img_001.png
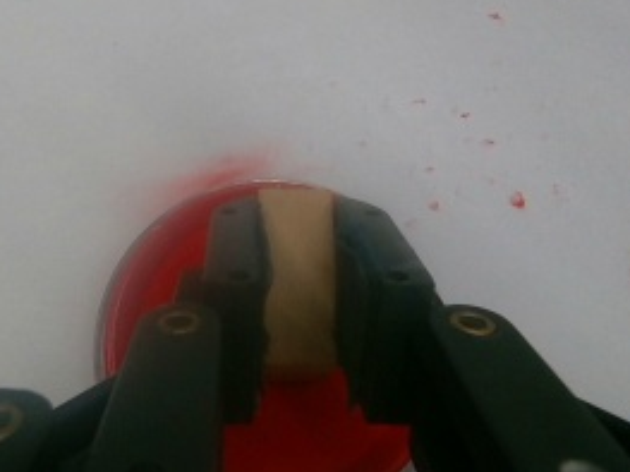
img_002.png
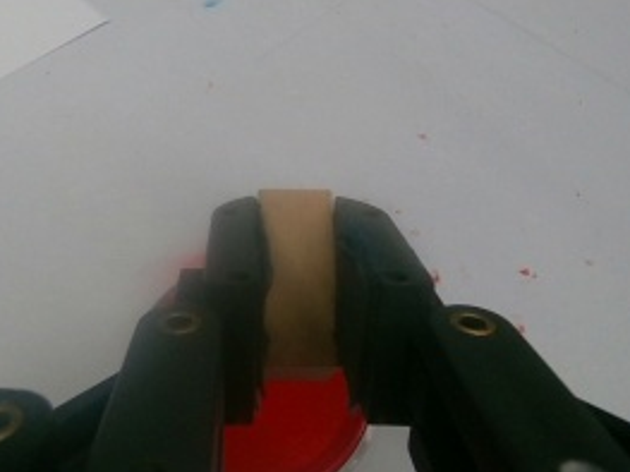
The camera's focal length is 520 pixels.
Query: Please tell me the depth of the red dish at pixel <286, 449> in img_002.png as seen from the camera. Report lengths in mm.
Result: 155 mm
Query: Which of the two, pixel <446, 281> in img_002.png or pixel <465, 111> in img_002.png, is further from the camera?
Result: Pixel <465, 111> in img_002.png
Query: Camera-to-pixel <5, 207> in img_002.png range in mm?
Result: 187 mm
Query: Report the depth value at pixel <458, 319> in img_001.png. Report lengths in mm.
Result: 76 mm
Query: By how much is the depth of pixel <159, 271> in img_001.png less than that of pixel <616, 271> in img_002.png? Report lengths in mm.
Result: 114 mm
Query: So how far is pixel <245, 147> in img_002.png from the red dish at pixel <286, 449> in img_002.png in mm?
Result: 125 mm
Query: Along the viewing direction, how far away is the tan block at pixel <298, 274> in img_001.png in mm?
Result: 96 mm
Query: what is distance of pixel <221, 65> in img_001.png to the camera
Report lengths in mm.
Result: 160 mm
